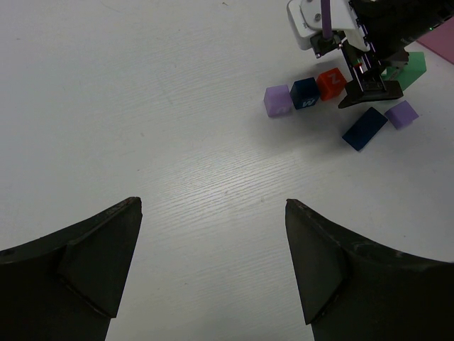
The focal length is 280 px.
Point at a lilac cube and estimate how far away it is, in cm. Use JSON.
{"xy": [401, 115], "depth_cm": 38.4}
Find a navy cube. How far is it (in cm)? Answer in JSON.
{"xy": [371, 122], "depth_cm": 38.5}
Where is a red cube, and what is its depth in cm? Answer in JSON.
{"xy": [331, 82], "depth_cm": 38.1}
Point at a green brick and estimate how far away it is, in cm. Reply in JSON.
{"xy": [407, 74], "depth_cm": 36.0}
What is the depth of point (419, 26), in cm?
25.2
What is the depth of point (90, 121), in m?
0.404
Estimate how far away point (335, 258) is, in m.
0.083
